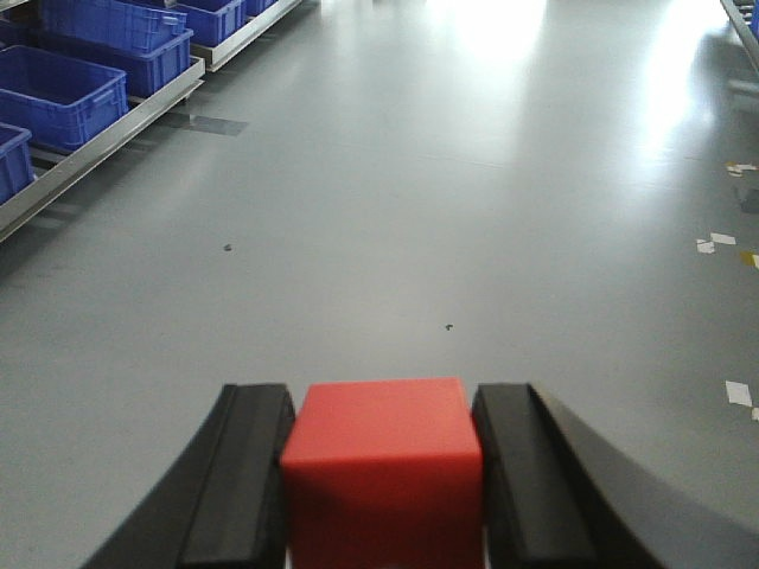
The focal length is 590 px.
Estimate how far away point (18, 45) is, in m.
2.058
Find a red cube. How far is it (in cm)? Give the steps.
Pixel: (383, 455)
Endpoints: (284, 475), (482, 473)
Span in the image = sqrt((482 - 284)^2 + (475 - 473)^2) = 198 px
Actual span ≈ 3.4 cm
Depth = focal length * actual span / span in the image = 590 * 3.4 / 198 = 10.1 cm
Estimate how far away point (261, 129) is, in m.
2.489
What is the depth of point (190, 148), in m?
2.360
